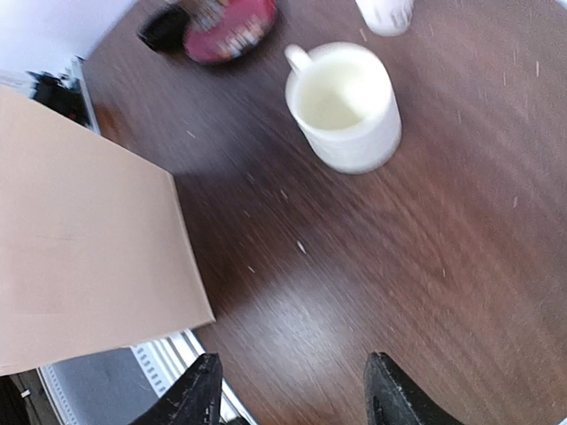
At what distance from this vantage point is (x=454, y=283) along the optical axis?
258 millimetres

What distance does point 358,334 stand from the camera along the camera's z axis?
0.28 m

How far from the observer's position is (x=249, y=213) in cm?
34.6

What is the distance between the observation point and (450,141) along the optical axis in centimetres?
27.8

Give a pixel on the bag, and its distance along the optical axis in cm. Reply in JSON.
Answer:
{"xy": [81, 256], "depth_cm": 19.8}

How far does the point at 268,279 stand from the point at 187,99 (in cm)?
28.6

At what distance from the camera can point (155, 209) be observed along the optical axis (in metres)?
0.33

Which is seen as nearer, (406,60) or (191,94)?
(406,60)

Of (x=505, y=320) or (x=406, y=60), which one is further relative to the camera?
(x=406, y=60)

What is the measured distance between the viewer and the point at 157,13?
16.64 inches

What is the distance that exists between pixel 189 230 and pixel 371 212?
22.6cm

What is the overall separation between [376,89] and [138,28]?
1.807 feet

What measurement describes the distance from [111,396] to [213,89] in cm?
53.4

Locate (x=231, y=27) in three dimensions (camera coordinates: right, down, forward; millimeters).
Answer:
(-86, -280, 398)

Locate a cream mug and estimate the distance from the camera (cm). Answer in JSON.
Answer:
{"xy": [345, 104], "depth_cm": 30.2}

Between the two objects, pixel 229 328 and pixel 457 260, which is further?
pixel 229 328

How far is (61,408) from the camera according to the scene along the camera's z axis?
451 millimetres

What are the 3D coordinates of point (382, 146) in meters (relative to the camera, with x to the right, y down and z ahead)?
(0.088, -0.060, 0.268)

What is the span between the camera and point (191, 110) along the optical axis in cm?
40.4
